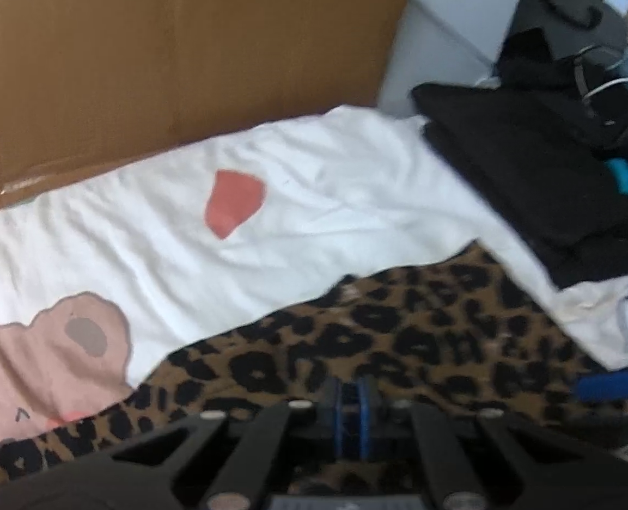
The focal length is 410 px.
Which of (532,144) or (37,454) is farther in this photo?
(532,144)

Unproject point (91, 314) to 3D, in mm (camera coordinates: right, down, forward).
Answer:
(-151, 36, 240)

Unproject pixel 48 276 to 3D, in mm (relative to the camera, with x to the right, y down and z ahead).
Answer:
(-201, 11, 254)

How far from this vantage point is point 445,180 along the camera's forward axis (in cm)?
36.1

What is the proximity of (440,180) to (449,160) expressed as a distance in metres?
0.033

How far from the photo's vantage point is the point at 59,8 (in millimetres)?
250

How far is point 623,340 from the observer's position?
0.267 metres

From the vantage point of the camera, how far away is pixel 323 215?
1.059 feet

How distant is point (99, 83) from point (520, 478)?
41.3 cm

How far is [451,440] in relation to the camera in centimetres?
7.2

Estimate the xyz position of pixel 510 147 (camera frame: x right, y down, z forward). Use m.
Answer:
(0.207, -0.119, 0.382)

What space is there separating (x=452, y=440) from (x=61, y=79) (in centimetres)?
40.9

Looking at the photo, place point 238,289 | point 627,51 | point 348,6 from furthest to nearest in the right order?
point 627,51 → point 348,6 → point 238,289

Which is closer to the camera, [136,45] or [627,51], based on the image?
[136,45]

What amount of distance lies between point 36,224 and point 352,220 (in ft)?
0.894

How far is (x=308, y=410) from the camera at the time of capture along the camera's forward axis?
9.7 centimetres

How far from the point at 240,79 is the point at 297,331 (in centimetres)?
28.0

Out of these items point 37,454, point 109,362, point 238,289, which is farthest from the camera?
point 238,289

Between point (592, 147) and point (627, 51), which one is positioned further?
point (627, 51)

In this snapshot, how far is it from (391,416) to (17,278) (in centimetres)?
29.5

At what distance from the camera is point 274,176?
13.81 inches

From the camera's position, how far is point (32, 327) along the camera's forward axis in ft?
0.736

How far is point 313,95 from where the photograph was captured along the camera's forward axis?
414 mm
